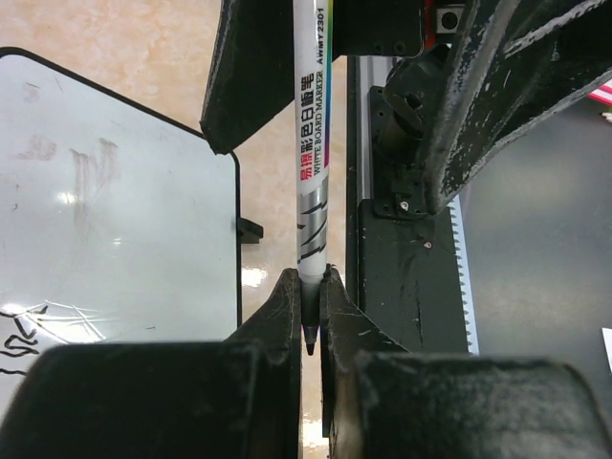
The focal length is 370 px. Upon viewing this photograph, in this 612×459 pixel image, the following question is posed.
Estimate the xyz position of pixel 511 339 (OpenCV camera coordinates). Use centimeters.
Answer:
(22.2, 12.2, 41.1)

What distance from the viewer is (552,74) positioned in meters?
0.101

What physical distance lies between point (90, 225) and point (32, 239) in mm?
37

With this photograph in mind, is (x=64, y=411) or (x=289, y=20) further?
(x=289, y=20)

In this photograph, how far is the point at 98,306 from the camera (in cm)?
24.3

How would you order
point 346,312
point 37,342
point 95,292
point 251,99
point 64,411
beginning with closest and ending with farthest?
point 64,411, point 346,312, point 251,99, point 37,342, point 95,292

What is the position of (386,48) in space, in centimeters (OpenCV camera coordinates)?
(3.1, -7.5, 15.3)

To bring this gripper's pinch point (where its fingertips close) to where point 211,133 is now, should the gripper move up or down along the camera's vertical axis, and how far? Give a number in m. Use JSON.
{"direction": "up", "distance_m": 0.050}

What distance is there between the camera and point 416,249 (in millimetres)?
429

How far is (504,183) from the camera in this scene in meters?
0.503

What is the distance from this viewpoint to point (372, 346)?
0.256 feet

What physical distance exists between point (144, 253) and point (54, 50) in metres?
0.329

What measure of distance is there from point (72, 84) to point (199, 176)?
0.121m

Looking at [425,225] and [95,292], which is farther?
[425,225]

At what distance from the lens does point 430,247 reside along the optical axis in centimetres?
43.2

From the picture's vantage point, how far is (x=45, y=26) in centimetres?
44.7

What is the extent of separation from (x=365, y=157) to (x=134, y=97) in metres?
0.284

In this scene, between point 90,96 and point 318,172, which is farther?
point 90,96

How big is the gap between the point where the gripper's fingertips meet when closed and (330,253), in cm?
26.0

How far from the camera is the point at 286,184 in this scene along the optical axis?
43.2 centimetres

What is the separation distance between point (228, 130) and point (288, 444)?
9.5cm

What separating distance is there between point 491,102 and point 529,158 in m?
0.536

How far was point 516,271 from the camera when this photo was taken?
0.449 metres

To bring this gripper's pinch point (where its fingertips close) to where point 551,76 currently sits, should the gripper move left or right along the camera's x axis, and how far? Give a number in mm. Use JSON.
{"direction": "right", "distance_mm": 65}

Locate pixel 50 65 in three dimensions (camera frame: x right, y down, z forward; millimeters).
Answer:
(-195, -123, 276)

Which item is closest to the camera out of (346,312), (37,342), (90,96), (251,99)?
(346,312)

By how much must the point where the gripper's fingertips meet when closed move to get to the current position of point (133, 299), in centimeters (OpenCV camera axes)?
(-12.7, 3.0, 11.5)
